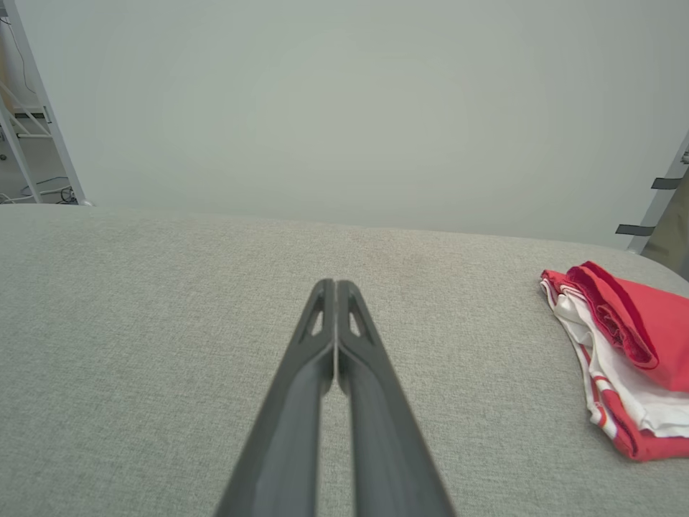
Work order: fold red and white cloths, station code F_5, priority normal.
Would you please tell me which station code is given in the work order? F_5
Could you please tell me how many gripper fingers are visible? Two fingers
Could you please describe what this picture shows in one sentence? A two-fingered gripper points out over a grey, textured surface, with folded red and white cloth at the right and a plain pale panel behind.
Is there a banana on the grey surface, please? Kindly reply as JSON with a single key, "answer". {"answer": "no"}
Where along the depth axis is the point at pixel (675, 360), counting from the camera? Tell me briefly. Maybe 245 mm.
